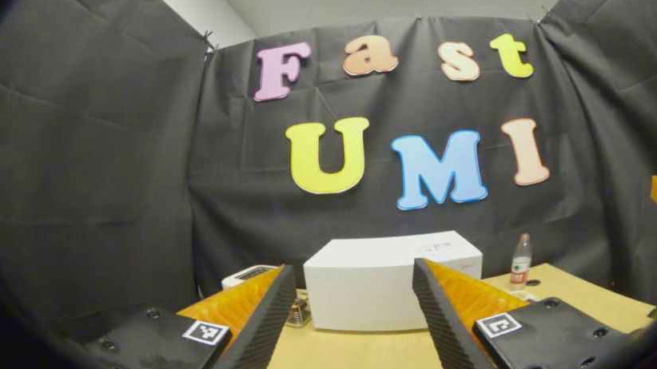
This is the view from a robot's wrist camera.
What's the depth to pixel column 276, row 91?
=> Around 1099 millimeters.
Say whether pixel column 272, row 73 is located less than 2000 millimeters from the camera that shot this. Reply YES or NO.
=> YES
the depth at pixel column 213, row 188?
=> 1031 millimeters.
